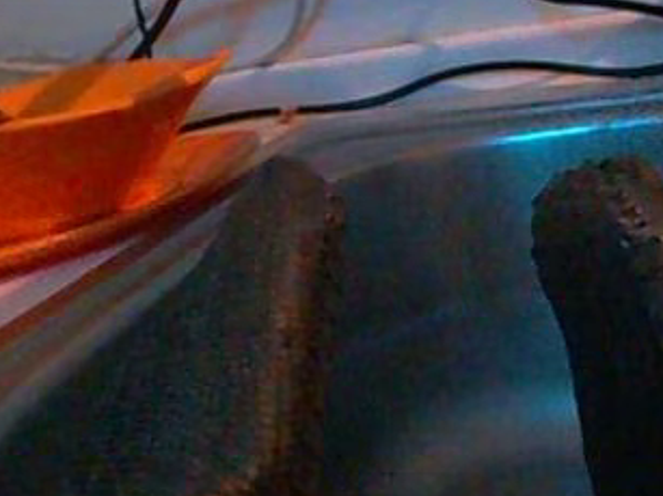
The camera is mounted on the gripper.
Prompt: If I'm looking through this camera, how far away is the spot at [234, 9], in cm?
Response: Maybe 57.0 cm.

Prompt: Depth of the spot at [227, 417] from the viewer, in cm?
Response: Somewhere near 6.5 cm.

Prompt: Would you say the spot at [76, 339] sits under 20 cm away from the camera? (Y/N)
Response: N

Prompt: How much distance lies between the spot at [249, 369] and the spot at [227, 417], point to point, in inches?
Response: Around 0.2 in.

